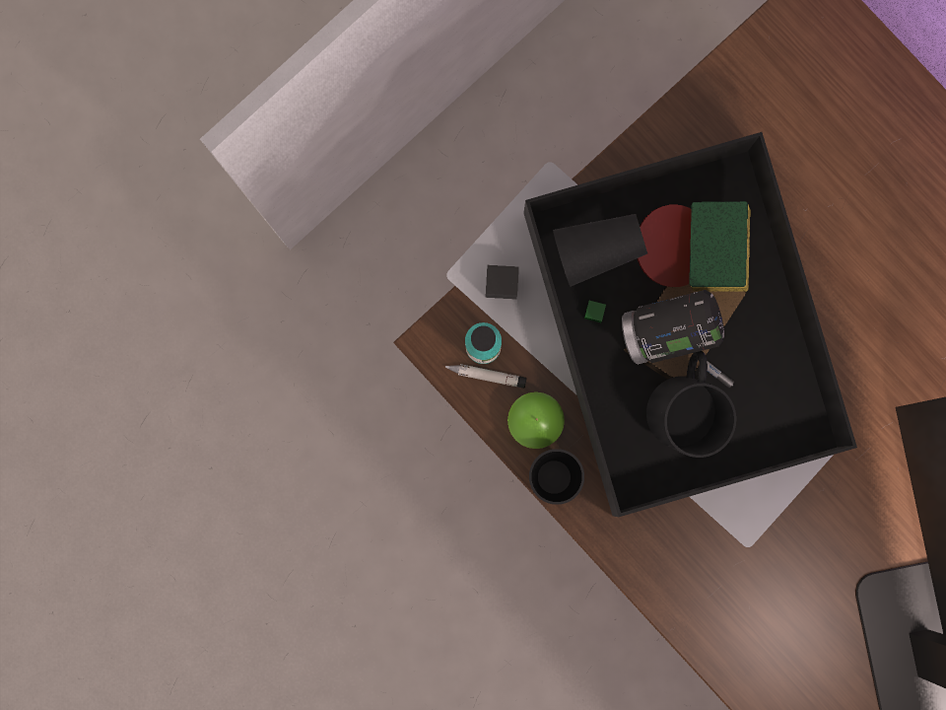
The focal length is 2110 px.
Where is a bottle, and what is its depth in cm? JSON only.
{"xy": [483, 343], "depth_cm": 253.2}
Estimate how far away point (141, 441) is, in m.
3.428
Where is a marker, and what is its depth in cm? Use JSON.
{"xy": [489, 375], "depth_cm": 265.8}
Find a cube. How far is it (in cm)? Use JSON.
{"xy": [594, 311], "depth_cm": 265.0}
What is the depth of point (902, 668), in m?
2.636
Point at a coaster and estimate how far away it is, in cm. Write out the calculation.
Position in the image: (667, 246)
Endpoints: (662, 284), (665, 206)
Size in pixels = √((665 − 662)² + (284 − 206)²) = 78 px
Real size ≈ 9.6 cm
Distance from the camera = focal length × real size ÷ size in pixels = 2110 × 9.6 ÷ 78 = 259.7 cm
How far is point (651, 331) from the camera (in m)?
2.527
